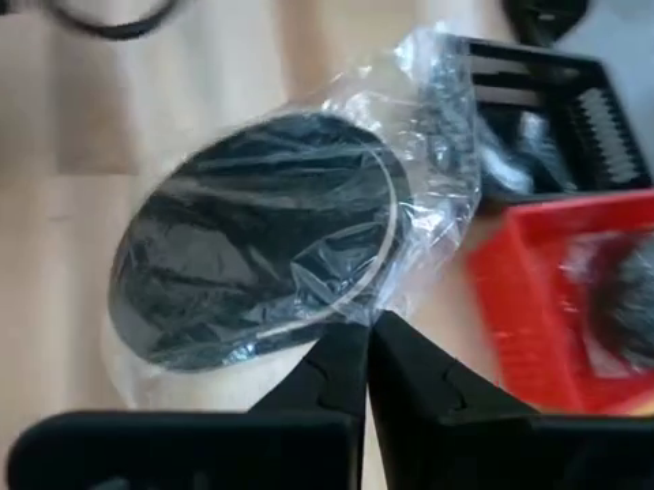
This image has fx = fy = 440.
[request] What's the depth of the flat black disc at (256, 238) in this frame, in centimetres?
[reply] About 12.1 cm.
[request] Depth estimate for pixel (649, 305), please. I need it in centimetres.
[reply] About 26.7 cm.
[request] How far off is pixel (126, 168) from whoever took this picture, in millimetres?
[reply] About 224 mm.
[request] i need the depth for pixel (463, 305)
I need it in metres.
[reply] About 0.274 m.
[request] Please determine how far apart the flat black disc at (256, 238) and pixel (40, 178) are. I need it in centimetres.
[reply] About 14.7 cm.
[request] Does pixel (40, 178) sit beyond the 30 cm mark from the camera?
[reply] No.
